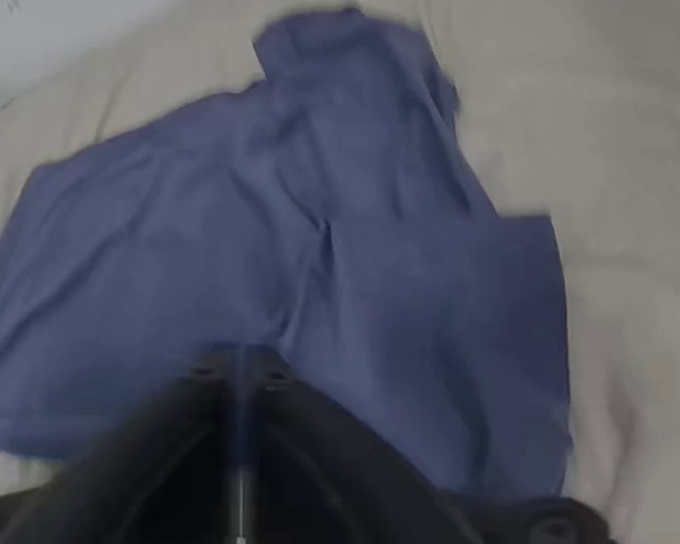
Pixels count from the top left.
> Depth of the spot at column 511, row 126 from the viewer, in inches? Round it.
The spot at column 511, row 126 sits 13 inches from the camera.
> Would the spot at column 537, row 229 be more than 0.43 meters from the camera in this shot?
no
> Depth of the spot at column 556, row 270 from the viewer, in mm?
The distance between the lens and the spot at column 556, row 270 is 262 millimeters.
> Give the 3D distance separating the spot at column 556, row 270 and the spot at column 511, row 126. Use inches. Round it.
The distance of the spot at column 556, row 270 from the spot at column 511, row 126 is about 5 inches.
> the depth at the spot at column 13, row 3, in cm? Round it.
The camera sees the spot at column 13, row 3 at a depth of 94 centimeters.
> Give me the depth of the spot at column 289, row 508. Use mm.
The camera sees the spot at column 289, row 508 at a depth of 86 millimeters.
